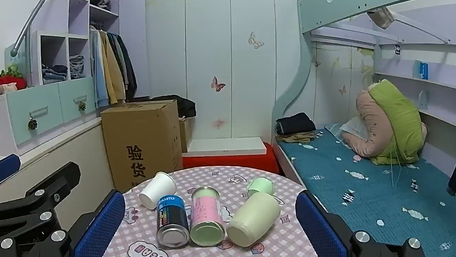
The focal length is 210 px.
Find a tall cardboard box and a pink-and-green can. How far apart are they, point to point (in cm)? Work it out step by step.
Tall cardboard box: pixel (143, 146), depth: about 126.5 cm
Pink-and-green can: pixel (207, 216), depth: about 38.8 cm
Gap across the image: about 40.1 cm
Depth gap = 126.5 - 38.8 = 87.7 cm
Distance = sqrt(gap across the image^2 + depth gap^2) = sqrt(40.1^2 + 87.7^2) = 96.4 cm
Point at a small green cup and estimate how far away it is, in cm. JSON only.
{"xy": [261, 186], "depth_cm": 50.5}
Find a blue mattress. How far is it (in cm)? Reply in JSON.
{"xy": [382, 201], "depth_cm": 77.7}
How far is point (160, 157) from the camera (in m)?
1.285
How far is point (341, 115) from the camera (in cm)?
183.5
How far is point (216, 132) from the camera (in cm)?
197.1
